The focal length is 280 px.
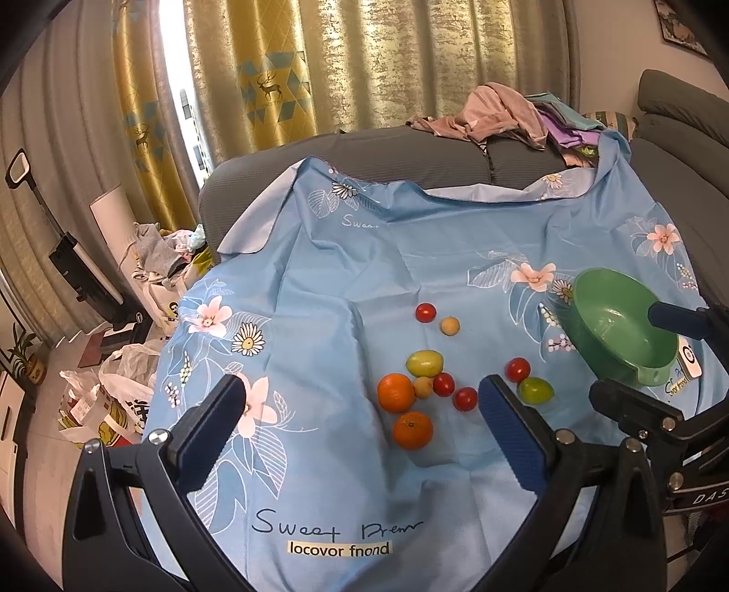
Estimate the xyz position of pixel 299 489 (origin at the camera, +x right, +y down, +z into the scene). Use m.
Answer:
(-0.069, 0.200, 0.236)

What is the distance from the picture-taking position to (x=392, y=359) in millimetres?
362

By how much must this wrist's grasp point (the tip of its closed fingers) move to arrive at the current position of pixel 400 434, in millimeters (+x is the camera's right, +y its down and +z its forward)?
(35, 103, 126)

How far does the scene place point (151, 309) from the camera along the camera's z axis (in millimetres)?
579

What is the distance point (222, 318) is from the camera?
0.432 m

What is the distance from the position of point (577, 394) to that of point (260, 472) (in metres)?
0.378

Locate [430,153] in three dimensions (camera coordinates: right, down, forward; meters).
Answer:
(0.160, -0.357, 0.616)

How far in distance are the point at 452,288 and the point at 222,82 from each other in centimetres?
102.2

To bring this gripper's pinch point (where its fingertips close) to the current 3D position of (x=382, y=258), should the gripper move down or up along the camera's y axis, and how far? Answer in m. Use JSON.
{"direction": "up", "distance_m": 0.101}

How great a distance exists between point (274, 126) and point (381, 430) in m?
0.997

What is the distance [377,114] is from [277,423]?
107.2 cm

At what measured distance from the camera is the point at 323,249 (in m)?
0.559

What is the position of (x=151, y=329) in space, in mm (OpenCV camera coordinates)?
(-974, 143, 992)

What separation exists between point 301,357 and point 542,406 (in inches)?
12.65

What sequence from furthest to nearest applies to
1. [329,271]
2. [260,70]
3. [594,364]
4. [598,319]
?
[260,70] > [329,271] > [598,319] > [594,364]

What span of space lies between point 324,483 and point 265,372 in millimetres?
167

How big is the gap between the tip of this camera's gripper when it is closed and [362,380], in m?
0.187

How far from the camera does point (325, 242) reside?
1.810 feet

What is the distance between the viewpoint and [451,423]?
0.927 ft

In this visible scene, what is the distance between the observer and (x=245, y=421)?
301mm

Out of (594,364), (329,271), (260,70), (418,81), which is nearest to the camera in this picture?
(594,364)

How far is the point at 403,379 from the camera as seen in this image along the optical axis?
0.297 metres

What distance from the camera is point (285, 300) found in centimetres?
45.6

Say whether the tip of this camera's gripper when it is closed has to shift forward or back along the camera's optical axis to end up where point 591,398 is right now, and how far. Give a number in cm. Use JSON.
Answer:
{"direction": "back", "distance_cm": 3.5}

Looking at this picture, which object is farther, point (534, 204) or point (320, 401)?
point (534, 204)

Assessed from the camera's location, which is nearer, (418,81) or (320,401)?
(320,401)
